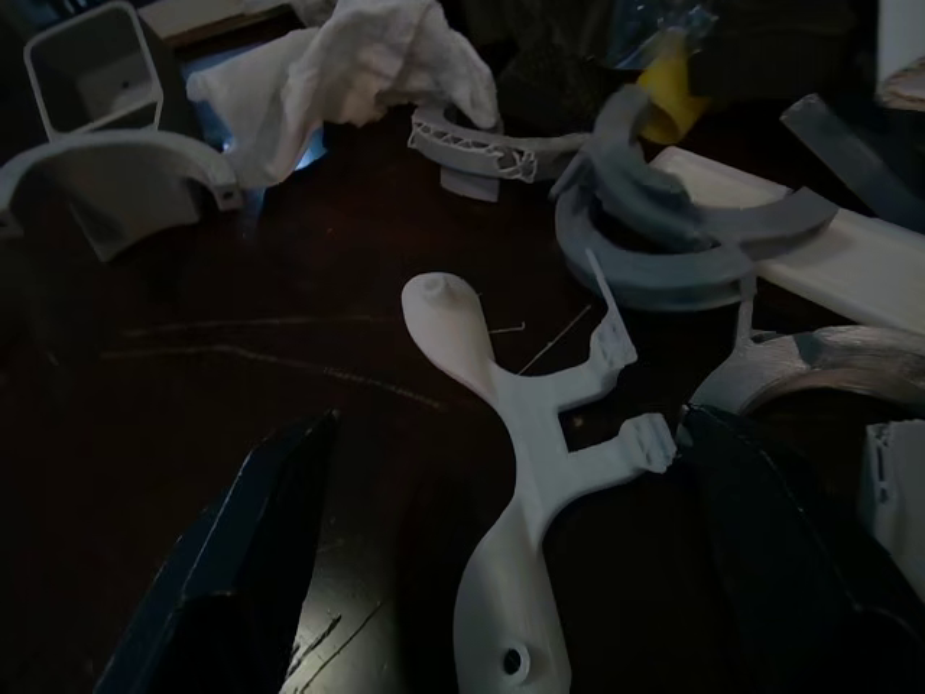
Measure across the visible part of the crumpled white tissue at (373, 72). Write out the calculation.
True span ≈ 8.2 cm
Edges: (216, 114), (472, 46)
Span in pixels = sqrt((472 - 216)^2 + (114 - 46)^2) = 265 px
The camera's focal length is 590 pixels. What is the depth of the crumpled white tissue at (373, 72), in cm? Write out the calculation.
Depth = focal length * true span / span in pixels = 590 * 8.2 / 265 = 18.3 cm
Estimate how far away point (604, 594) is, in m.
0.105
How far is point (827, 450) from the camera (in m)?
0.113
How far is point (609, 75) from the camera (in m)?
0.167
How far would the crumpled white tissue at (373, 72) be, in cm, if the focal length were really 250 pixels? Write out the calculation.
Depth = focal length * true span / span in pixels = 250 * 8.2 / 265 = 7.7 cm
